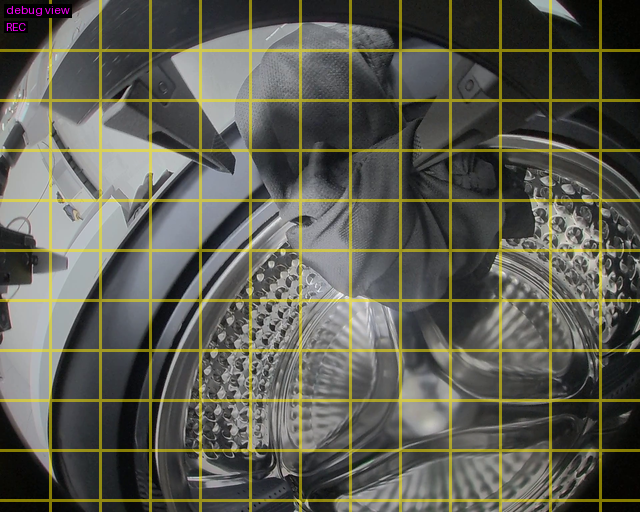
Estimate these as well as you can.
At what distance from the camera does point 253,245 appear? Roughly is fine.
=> 140 millimeters
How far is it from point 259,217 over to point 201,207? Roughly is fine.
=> 45 millimeters
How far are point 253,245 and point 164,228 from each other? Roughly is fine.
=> 70 millimeters
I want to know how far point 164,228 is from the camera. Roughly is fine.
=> 93 millimeters
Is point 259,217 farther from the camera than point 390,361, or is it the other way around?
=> point 390,361
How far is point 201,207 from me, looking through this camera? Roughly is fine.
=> 106 millimeters
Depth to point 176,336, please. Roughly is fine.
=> 101 millimeters
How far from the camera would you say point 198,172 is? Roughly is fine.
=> 95 millimeters
